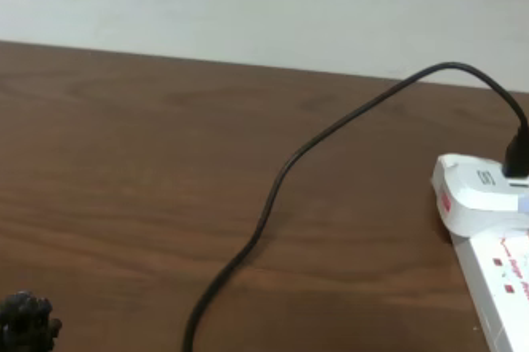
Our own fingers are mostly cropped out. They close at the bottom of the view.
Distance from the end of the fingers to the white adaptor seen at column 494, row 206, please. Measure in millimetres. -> approximately 269 mm
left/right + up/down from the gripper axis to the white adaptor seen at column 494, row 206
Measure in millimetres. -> right by 129 mm, down by 101 mm
